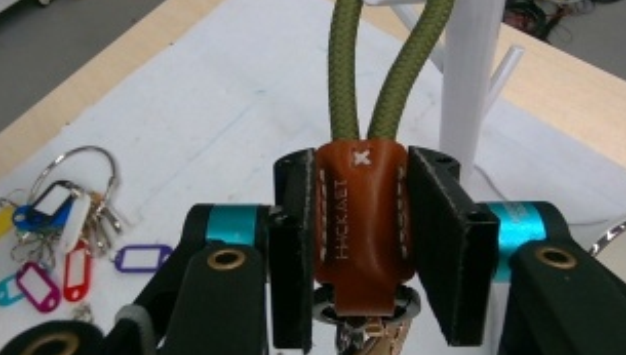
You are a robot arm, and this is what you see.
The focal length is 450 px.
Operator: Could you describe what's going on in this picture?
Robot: Two black jaws with shiny teal bands hold a brown leather fob on a green braided cord, in front of a white post with pegs. Below is a pale wood table mostly covered by a white sheet. On the left lies a metal ring of keys with colourful tags.
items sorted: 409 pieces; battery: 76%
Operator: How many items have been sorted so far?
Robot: So far, 409 pieces have been sorted.
Operator: Say whether the brown leather key fob located at [358, 255] sits closer to the lens than the surface at [479, 1] does. (Y/N)
Robot: Y
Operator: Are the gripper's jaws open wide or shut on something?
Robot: Closed on an object
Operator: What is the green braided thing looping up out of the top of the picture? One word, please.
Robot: Cord
Operator: How far apart are the brown leather key fob located at [358, 255] and the surface at [612, 245] in real space, point to point? [cm]
Robot: 16.5
Operator: Looking at this photo, what's the depth of the white stand located at [481, 48]? [cm]
Robot: 16.7
